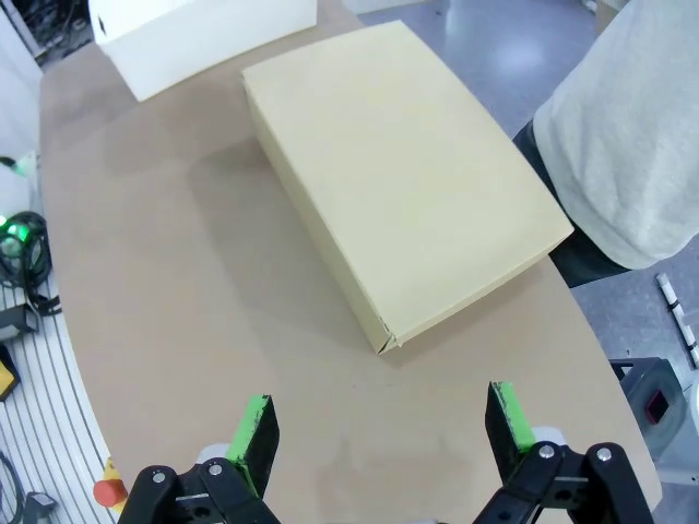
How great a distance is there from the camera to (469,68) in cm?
184.7

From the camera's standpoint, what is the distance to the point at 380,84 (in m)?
0.394

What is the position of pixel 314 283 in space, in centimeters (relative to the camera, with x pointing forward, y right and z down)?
(45.1, -3.9, 1.2)

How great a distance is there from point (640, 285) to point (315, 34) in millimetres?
1579

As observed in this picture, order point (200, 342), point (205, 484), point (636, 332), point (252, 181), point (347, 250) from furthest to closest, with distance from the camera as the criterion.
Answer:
point (636, 332)
point (252, 181)
point (200, 342)
point (347, 250)
point (205, 484)

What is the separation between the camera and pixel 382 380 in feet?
1.374

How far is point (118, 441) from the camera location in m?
0.387

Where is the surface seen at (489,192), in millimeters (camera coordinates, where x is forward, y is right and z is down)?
(355, 135, -77)

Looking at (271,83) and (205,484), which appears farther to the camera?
(271,83)

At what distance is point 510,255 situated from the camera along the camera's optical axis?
0.336 meters

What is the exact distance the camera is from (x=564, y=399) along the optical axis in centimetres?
41.2

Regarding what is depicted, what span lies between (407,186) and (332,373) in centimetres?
21.3

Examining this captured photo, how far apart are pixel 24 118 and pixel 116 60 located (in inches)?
62.90

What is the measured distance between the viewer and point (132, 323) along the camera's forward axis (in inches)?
17.00

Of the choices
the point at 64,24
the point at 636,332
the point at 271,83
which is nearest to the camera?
the point at 271,83

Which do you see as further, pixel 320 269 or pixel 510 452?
pixel 320 269

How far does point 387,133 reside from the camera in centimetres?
37.3

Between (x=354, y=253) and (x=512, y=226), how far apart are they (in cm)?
15.1

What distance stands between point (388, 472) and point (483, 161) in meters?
0.339

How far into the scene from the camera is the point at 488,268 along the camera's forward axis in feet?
1.090

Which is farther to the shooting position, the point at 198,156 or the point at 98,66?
the point at 98,66

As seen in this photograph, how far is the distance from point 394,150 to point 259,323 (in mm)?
238

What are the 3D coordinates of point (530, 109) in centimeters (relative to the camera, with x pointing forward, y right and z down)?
(177.7, 94.2, -84.6)
